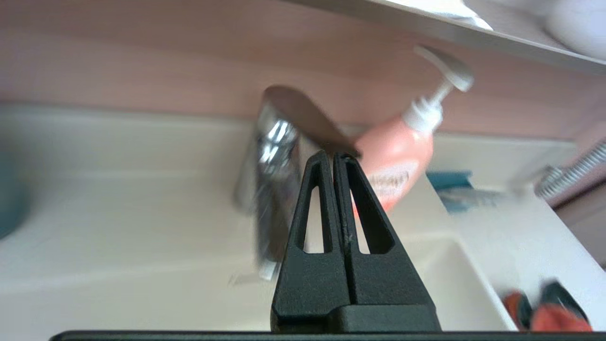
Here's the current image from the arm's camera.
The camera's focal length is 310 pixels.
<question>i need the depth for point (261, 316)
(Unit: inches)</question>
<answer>about 16.1 inches</answer>
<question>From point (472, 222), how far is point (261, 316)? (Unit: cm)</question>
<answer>about 39.4 centimetres</answer>
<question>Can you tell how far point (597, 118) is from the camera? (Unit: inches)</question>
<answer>about 20.9 inches</answer>
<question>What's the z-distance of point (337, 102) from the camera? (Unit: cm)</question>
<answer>about 36.0 centimetres</answer>
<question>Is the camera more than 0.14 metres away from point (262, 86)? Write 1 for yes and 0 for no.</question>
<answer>1</answer>
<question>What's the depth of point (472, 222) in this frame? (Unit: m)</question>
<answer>about 0.536 metres</answer>
